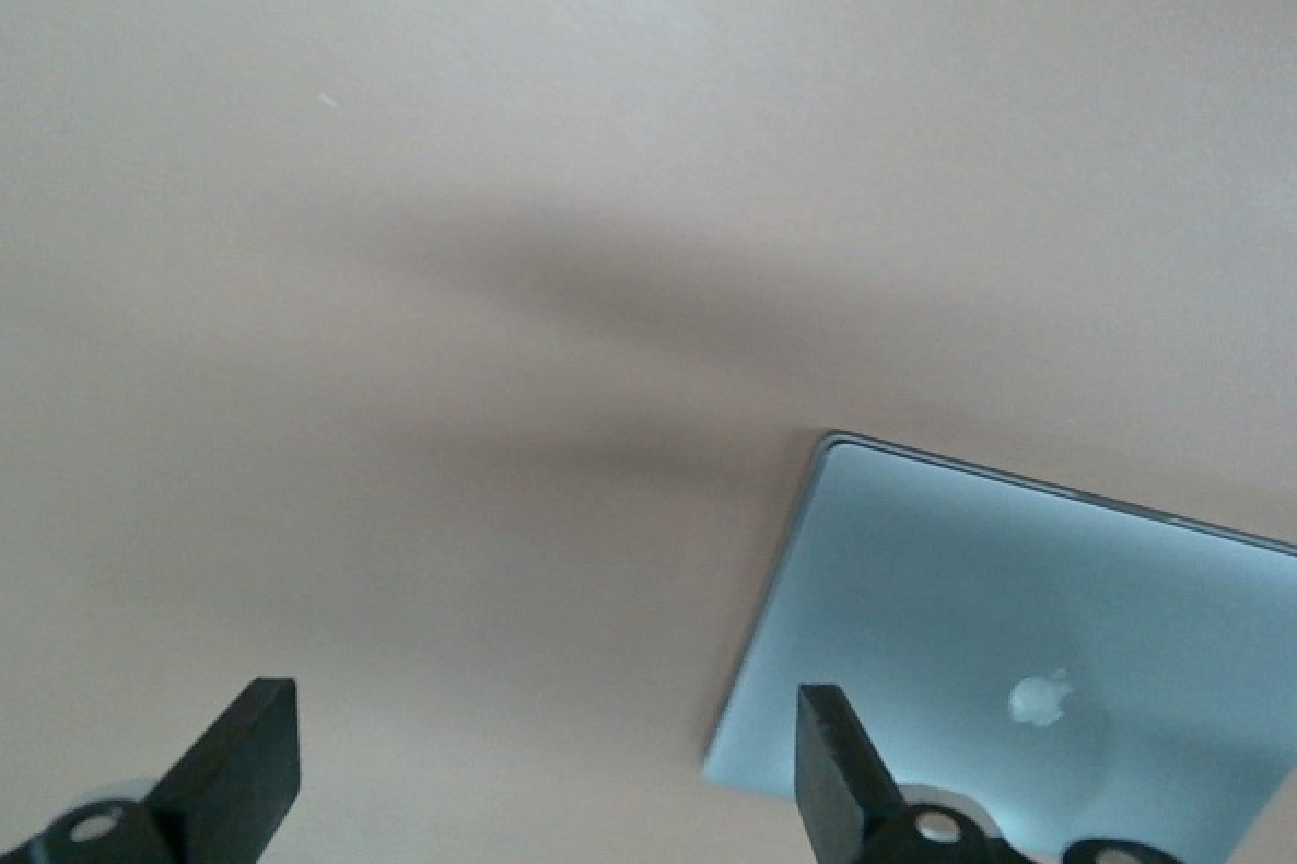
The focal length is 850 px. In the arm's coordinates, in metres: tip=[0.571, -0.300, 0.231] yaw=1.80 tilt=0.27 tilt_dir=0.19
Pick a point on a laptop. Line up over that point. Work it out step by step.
Laptop: at (1070, 659)
Going straight down, the gripper lands at: (585, 335)
Error right in the picture ≈ 0.247 m
Error up in the picture ≈ -0.174 m
Picture right, in the arm's axes = (cos(yaw), sin(yaw)) = (cos(1.80), sin(1.80)) = (-0.227, 0.974)
Picture up, in the arm's axes = (-sin(yaw), cos(yaw)) = (-0.974, -0.227)
Move = error right × picture right + error up × picture up = 0.247 × (-0.227, 0.974) + (-0.174) × (-0.974, -0.227) = (0.113, 0.280) m
New position = tip + move = (0.571, -0.300) + (0.113, 0.280) = (0.684, -0.020) m
Length of the move = √(0.113² + 0.280²) = 0.302 m
Lined up before the move (within 0.02 m)? 0.302 ≥ 0.02, so no
